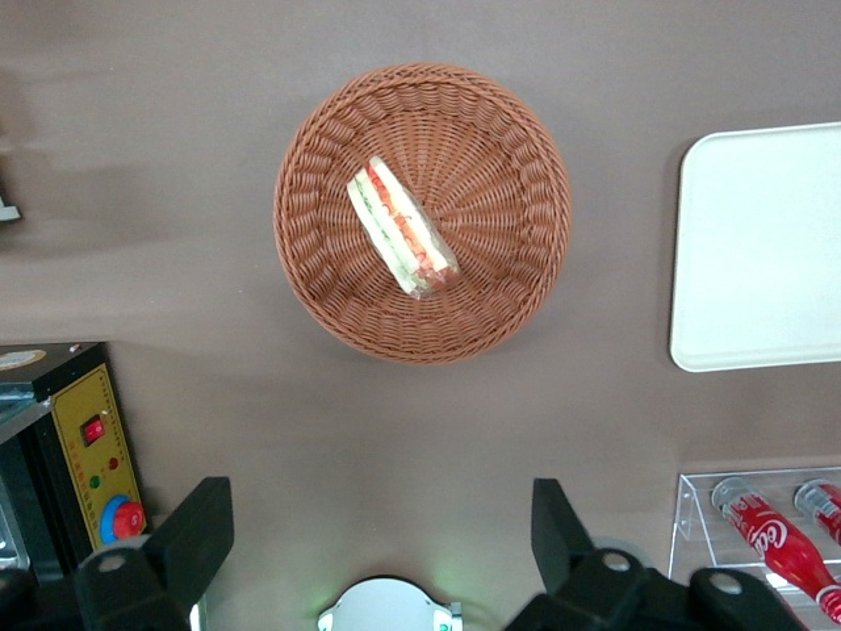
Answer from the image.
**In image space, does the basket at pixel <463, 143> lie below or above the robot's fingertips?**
above

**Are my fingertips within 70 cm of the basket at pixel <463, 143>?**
yes

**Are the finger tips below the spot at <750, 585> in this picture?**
no

